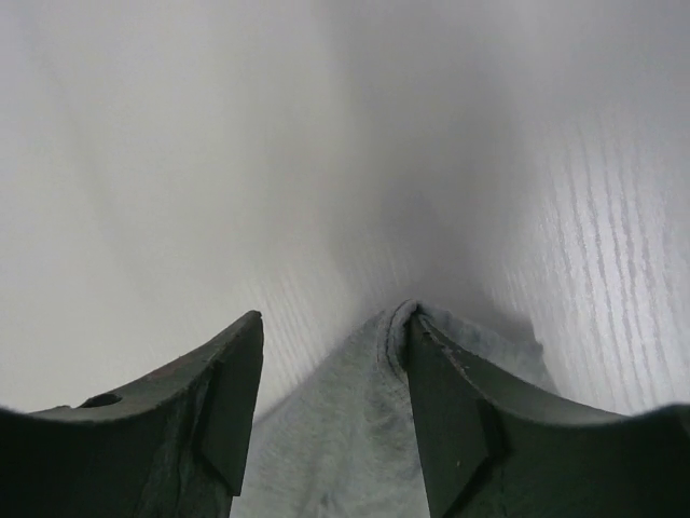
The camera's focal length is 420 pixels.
Camera-wise, the spot at (52, 28) or the spot at (337, 75), which is closer?
spot at (337, 75)
nearer the camera? the spot at (303, 341) or the spot at (593, 247)
spot at (593, 247)
quick q: the spot at (143, 29) farther from cam than the spot at (436, 386)? (yes/no)
Yes
How far back from the lens is the spot at (147, 105) (cm)? Number only.
20.6
